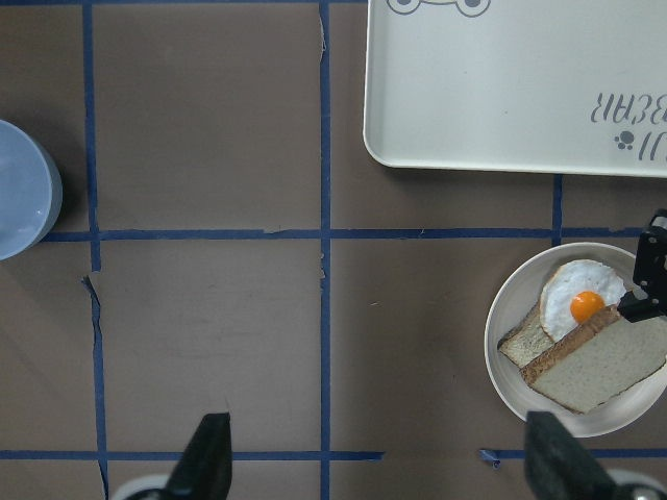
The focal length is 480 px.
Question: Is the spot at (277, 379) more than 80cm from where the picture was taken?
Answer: no

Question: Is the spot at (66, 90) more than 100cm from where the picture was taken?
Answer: no

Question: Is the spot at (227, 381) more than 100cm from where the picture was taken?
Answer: no

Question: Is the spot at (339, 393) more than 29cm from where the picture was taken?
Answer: yes

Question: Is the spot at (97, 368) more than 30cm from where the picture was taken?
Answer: yes

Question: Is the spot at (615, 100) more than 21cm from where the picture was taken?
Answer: yes

